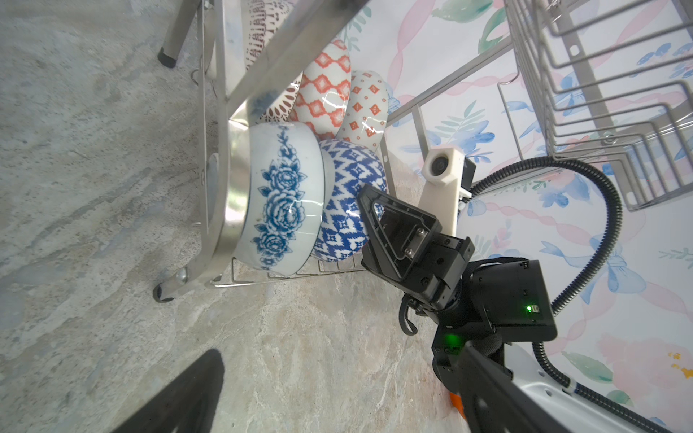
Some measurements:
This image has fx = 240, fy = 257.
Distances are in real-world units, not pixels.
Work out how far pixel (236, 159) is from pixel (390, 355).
412 mm.
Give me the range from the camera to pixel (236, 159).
121 mm.
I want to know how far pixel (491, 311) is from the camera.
234 mm.
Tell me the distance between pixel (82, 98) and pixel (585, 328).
993 mm.
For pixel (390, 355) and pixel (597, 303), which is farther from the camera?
Pixel (597, 303).
